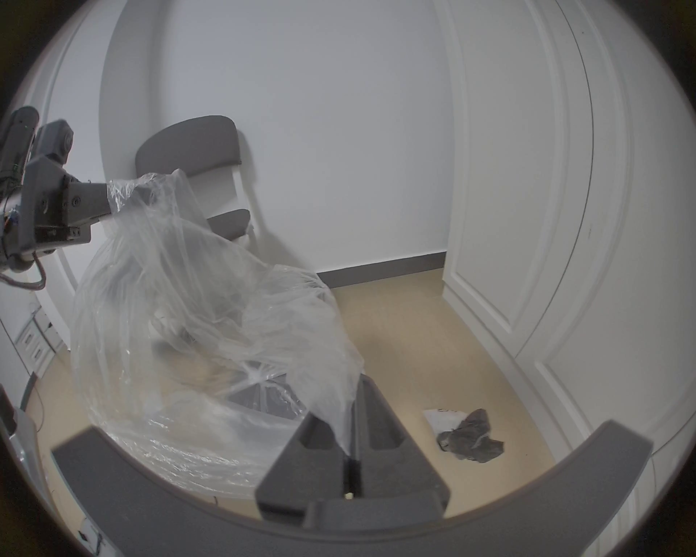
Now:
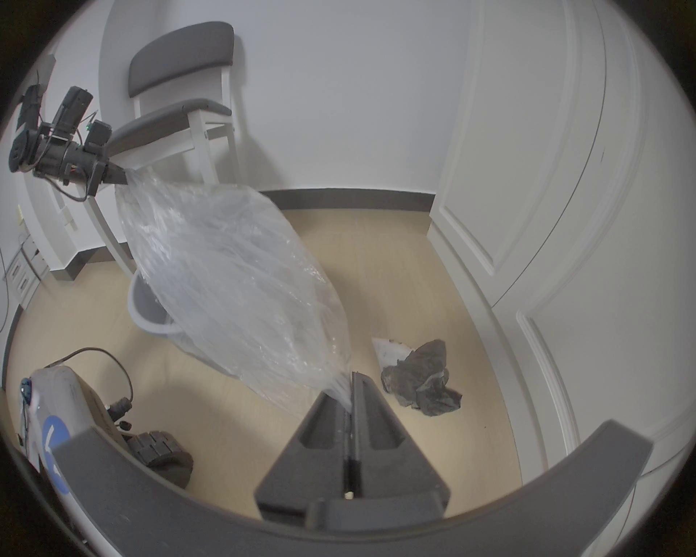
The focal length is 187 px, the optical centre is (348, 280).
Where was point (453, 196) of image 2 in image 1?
[462, 263]
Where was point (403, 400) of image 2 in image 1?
[461, 456]
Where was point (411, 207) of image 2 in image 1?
[423, 269]
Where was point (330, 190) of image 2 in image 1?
[348, 269]
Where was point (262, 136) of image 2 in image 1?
[280, 230]
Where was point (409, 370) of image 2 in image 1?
[463, 436]
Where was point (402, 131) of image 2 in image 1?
[403, 206]
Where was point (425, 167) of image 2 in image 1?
[428, 231]
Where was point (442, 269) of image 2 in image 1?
[464, 328]
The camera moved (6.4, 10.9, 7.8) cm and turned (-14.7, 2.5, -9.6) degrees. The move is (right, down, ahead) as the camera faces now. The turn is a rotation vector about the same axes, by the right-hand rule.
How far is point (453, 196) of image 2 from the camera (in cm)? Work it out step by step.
Match in image 1: (462, 263)
Lens distortion: too large to triangulate
Depth: about 46.4 cm
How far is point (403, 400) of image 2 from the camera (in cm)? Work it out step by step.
Match in image 1: (461, 456)
Lens distortion: too large to triangulate
Depth: about 21.9 cm
